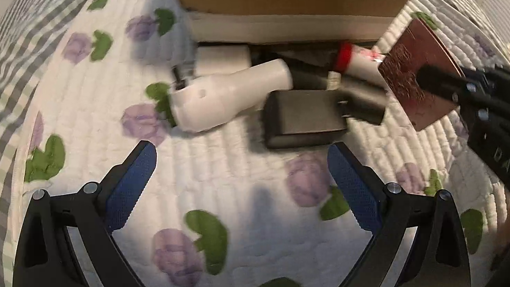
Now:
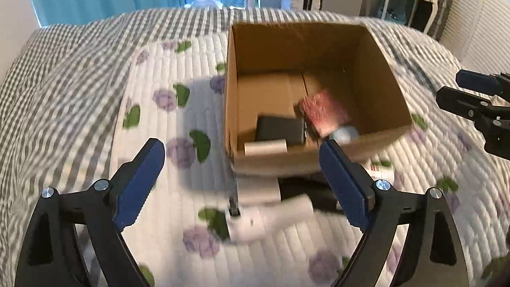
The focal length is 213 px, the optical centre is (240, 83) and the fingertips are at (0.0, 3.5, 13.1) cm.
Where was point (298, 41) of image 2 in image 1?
out of view
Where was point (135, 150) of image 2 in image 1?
[94, 26]
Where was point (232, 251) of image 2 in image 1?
[181, 142]
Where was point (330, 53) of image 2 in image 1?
out of view
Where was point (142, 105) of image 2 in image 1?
out of view
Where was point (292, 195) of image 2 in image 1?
[263, 62]
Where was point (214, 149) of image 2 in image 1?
[179, 24]
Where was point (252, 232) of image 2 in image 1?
[203, 107]
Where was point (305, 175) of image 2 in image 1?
[285, 48]
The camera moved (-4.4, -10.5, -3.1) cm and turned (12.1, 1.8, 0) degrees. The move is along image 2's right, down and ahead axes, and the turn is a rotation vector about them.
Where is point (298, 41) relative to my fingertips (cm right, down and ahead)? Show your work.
Same point in image 1: out of view, so can't triangulate
Estimated depth: about 30.8 cm
Right of the camera: about 8.7 cm
Down from the camera: about -6.2 cm
From the fingertips = (right, down, depth) - fingertips = (8.7, -6.2, 30.8) - (0.0, 3.5, 13.1) = (8.7, -9.7, 17.7) cm
Between the fingers? no
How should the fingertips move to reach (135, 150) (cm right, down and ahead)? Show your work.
Same point in image 1: (94, 26)
Lens distortion: too large to triangulate
Estimated depth: about 23.0 cm
Right of the camera: about -12.9 cm
Down from the camera: about 8.3 cm
From the fingertips = (right, down, depth) - fingertips = (-12.9, 8.3, 23.0) - (0.0, 3.5, 13.1) = (-12.9, 4.8, 9.9) cm
Between the fingers? no
